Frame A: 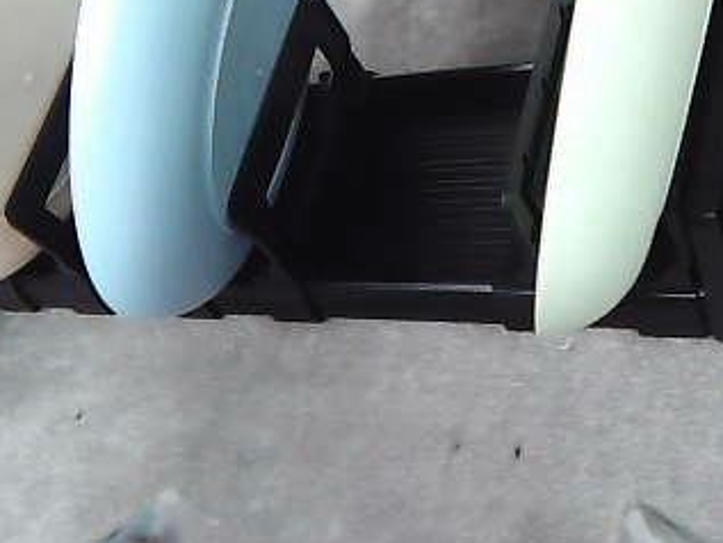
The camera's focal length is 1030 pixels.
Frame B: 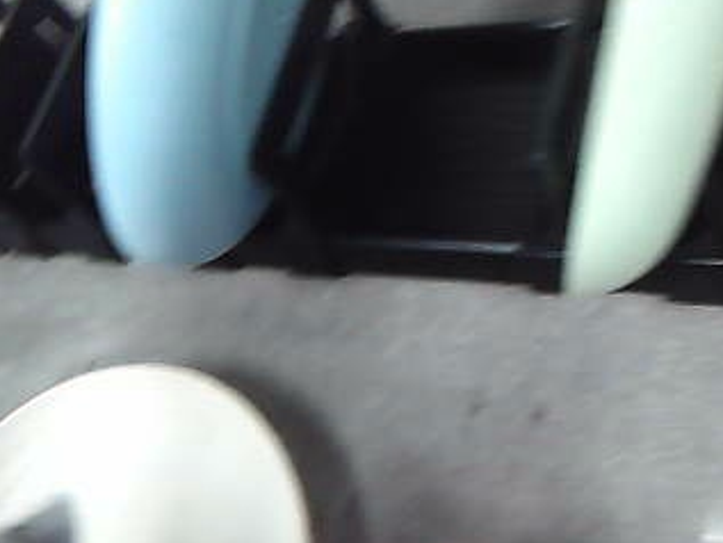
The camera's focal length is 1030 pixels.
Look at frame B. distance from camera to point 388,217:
42.4 cm.
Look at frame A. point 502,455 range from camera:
36.2 cm.
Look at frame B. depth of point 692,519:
31.5 cm.
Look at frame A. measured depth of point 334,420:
40.4 cm.
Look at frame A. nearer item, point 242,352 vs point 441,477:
Point 441,477.
